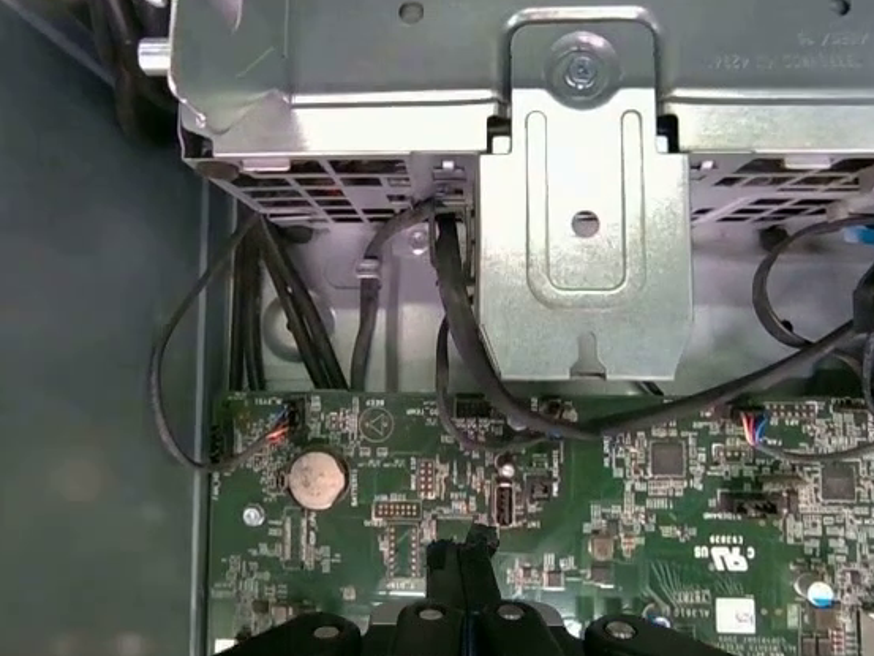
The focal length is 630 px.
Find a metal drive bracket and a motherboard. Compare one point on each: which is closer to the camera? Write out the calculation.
Metal drive bracket: pixel (583, 290), depth ≈ 14.4 cm
Motherboard: pixel (759, 555), depth ≈ 21.7 cm
Depths: 14.4 < 21.7
Answer: metal drive bracket
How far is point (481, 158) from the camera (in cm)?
14.9
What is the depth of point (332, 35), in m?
0.150
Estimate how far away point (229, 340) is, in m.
0.246
